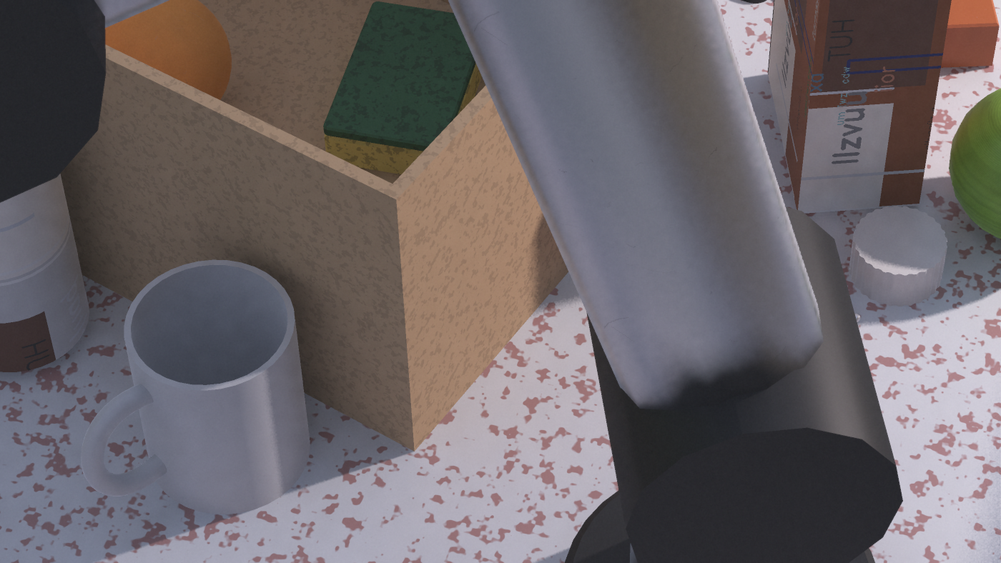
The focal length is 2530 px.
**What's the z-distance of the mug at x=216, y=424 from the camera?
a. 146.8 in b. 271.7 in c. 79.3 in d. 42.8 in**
d. 42.8 in

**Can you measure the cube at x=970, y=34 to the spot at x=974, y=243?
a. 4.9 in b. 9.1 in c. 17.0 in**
a. 4.9 in

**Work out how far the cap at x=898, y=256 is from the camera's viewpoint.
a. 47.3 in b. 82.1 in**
a. 47.3 in

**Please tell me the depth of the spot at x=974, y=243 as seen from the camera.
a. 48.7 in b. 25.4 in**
a. 48.7 in

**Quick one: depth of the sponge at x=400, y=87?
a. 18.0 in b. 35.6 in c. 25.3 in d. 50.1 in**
d. 50.1 in

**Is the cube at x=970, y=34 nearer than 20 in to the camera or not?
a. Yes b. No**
b. No

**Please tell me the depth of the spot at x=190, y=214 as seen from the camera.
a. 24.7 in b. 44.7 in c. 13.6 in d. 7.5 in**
b. 44.7 in

